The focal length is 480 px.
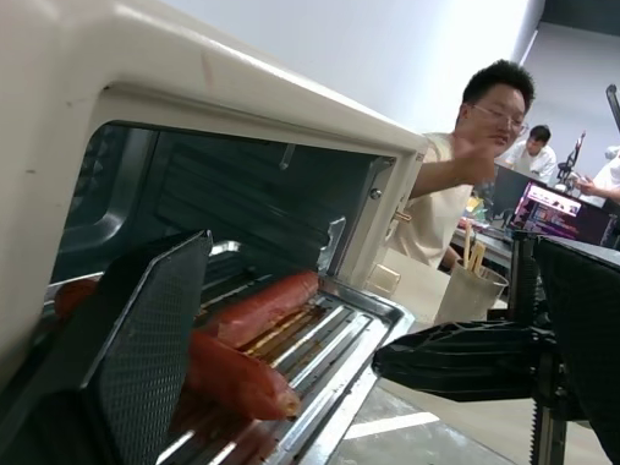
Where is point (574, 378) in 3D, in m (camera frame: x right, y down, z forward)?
(0.047, 0.026, 0.083)

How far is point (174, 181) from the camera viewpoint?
0.372 metres

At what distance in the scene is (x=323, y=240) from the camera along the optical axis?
35.9 cm

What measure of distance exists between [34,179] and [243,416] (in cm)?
14.4

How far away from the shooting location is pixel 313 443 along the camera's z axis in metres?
0.193

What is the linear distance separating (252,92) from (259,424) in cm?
13.6

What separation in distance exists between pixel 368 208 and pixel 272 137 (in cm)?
19.1

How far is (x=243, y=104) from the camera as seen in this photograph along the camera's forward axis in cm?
11.9

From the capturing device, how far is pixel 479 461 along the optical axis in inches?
14.08

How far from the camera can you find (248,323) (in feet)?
0.812

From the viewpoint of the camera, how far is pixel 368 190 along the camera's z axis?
0.341 metres

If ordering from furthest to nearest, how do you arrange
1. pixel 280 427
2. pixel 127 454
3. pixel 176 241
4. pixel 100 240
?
pixel 100 240
pixel 280 427
pixel 176 241
pixel 127 454

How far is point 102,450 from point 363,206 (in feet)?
0.956

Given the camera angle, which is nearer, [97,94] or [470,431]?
[97,94]

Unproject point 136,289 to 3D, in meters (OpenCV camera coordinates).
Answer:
(-0.025, 0.008, 0.073)

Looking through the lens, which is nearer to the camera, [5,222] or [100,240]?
[5,222]

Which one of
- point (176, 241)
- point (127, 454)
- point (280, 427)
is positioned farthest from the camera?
point (280, 427)

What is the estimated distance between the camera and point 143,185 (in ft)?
1.210

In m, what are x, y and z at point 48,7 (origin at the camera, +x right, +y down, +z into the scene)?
(-0.038, -0.032, 0.070)

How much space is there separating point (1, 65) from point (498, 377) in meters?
0.207

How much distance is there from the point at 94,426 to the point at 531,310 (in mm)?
228

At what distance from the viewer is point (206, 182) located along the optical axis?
37.1 cm

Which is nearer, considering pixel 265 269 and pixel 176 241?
pixel 176 241
